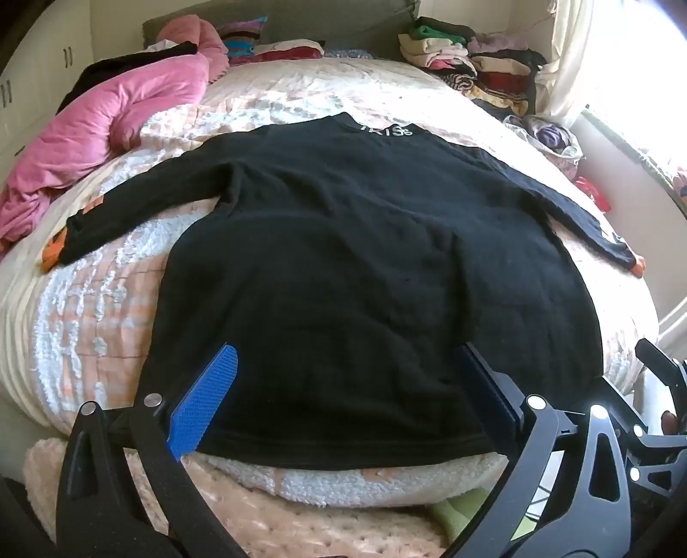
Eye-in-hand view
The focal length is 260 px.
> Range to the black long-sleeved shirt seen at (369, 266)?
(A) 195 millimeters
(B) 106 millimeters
(A) 195 millimeters
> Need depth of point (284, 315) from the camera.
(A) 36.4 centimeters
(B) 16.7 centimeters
(B) 16.7 centimeters
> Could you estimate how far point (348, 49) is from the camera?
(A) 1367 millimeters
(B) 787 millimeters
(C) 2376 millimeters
(A) 1367 millimeters
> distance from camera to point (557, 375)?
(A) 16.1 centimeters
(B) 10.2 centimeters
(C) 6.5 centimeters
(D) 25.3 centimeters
(A) 16.1 centimeters
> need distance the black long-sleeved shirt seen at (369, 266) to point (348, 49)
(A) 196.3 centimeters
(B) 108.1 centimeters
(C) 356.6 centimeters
(A) 196.3 centimeters
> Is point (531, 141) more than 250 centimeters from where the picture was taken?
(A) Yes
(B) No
(B) No
